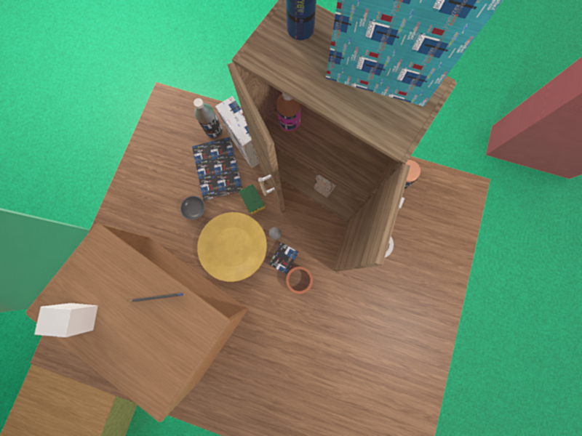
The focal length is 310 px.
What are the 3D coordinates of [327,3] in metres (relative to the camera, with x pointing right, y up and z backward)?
(0.280, 1.671, -2.409)

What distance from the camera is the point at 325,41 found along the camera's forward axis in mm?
597

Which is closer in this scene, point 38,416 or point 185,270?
point 185,270

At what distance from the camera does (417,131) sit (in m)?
0.559

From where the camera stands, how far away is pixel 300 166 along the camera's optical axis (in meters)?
1.191

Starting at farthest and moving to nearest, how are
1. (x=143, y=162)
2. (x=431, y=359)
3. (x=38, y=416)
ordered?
(x=38, y=416), (x=143, y=162), (x=431, y=359)

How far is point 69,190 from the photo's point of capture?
2160 mm

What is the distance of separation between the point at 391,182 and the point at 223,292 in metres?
0.749

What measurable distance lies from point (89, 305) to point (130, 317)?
0.110 m

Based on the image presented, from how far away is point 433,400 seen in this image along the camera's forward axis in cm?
103.8

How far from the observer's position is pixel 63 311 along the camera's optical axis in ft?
2.364

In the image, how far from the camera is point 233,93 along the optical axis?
2.277 meters

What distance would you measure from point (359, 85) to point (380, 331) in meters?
0.842

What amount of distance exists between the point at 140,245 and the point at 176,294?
412mm

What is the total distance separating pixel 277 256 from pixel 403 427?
0.701m

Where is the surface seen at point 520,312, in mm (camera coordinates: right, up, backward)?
(1447, -598, -1953)

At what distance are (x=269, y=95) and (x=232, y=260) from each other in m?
0.595

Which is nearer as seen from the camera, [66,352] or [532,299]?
[66,352]

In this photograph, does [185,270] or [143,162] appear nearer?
[185,270]

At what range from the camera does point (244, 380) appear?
1.060m

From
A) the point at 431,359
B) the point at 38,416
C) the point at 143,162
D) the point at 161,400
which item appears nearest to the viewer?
the point at 161,400

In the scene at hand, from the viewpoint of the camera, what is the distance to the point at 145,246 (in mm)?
1145

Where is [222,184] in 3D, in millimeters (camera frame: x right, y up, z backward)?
(-259, 126, -1178)
